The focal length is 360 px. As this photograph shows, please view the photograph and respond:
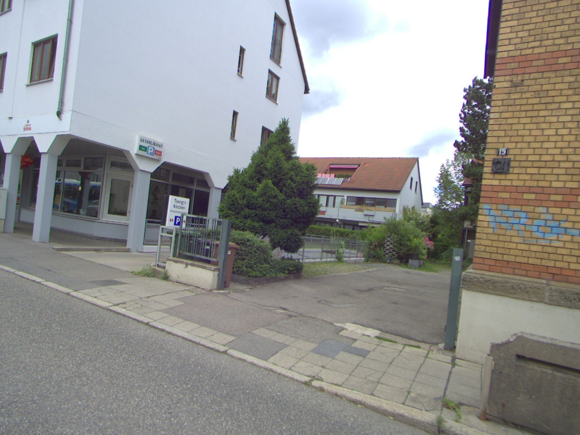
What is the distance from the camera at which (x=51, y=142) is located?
10.1 meters

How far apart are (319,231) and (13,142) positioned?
27053 mm

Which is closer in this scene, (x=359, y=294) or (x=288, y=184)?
(x=359, y=294)

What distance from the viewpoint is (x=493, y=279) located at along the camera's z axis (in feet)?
15.4

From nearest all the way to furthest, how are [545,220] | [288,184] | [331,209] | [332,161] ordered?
1. [545,220]
2. [288,184]
3. [331,209]
4. [332,161]

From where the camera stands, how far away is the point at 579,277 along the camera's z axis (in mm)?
4370

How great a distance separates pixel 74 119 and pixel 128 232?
4.65 meters

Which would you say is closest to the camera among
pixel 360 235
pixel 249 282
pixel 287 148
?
pixel 249 282

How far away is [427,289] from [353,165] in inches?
1248

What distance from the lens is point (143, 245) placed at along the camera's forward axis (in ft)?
40.1

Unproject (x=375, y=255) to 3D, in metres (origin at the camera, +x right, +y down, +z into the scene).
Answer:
(5.05, 2.15, 21.43)

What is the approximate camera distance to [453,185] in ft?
130

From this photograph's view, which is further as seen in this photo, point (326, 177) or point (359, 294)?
point (326, 177)

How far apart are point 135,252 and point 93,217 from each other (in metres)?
3.83

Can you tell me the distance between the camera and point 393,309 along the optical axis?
7423mm

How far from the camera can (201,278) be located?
699cm

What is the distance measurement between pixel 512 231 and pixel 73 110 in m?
10.6

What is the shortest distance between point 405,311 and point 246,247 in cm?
366

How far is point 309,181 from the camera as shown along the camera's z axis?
384 inches

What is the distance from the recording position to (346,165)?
1680 inches

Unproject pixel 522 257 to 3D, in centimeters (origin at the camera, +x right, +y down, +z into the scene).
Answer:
(291, 48, 464)

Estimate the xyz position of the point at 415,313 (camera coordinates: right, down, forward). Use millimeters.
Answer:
(2479, 1836, 7187)
